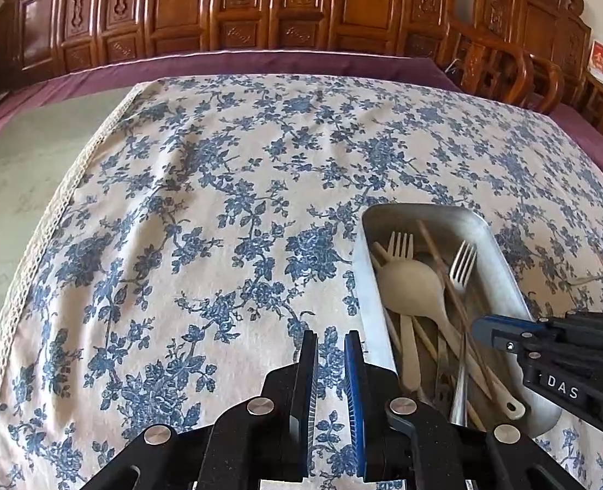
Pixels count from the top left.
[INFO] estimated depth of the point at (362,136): 45.8 cm.
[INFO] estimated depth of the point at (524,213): 37.4 cm.
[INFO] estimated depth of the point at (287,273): 29.3 cm.
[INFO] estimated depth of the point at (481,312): 27.2 cm.
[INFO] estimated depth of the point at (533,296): 28.6 cm.
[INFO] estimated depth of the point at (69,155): 41.1 cm.
